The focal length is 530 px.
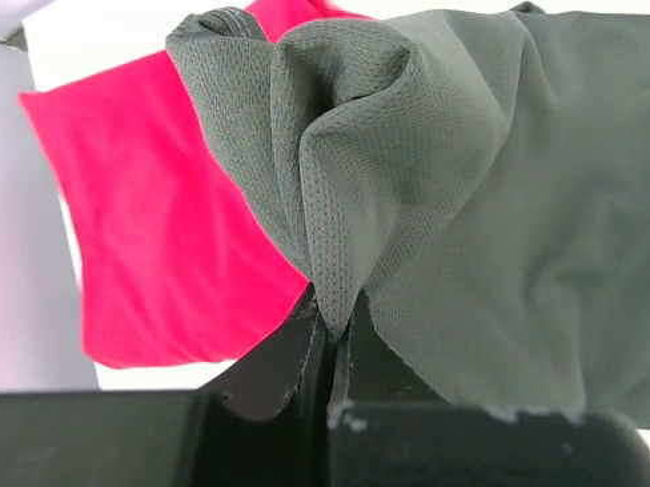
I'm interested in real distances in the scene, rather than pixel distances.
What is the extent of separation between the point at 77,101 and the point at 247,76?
0.264m

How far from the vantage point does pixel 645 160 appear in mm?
225

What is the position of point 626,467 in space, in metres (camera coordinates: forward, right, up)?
(0.029, 0.018, -0.013)

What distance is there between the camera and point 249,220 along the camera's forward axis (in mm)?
296

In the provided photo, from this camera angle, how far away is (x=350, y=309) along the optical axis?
11.9 cm

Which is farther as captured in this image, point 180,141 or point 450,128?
point 180,141

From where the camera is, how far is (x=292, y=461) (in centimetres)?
5.4

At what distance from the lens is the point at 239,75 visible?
0.422ft

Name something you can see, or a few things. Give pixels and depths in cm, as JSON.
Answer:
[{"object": "grey shirt", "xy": [518, 181], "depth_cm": 21.7}]

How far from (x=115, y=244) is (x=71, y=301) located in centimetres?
12.8

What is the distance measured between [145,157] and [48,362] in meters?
0.197

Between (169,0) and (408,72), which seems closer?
(408,72)

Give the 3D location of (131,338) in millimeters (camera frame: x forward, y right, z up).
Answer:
(349, -126, -62)

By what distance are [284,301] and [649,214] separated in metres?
0.184

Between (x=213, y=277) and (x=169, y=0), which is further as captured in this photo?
(x=169, y=0)

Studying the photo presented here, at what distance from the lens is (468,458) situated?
3.0cm

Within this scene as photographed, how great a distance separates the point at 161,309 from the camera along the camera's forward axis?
0.336 meters

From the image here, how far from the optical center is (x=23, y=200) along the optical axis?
424 millimetres
